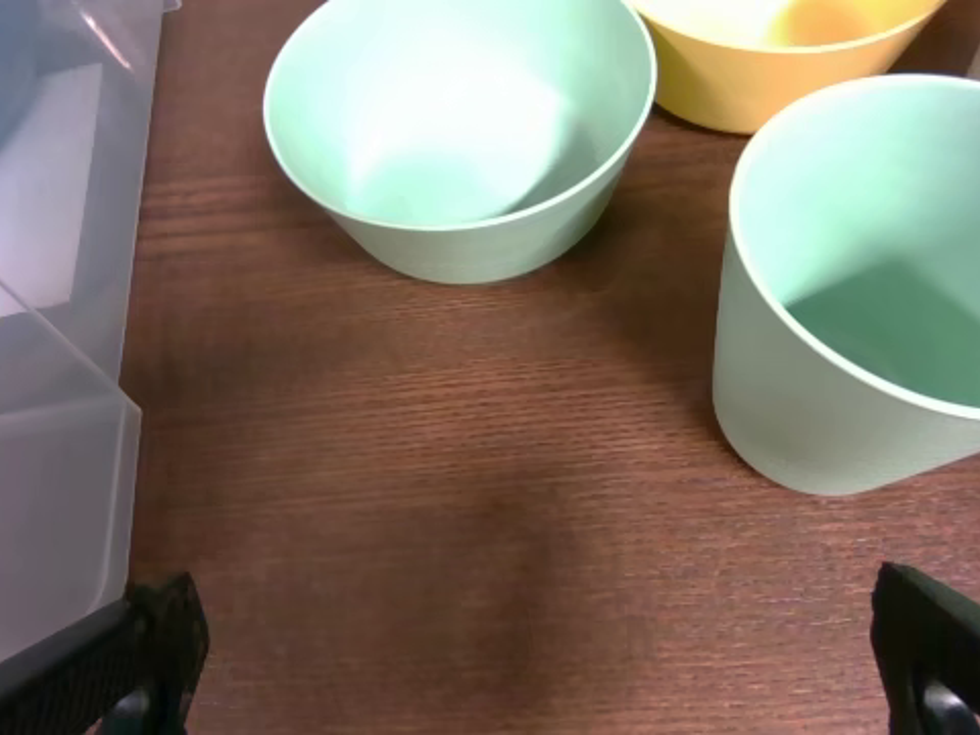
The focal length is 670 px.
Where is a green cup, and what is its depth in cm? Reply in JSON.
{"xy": [950, 307], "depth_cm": 16.6}
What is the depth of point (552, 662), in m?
0.169
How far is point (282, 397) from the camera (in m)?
0.209
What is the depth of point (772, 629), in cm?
16.8
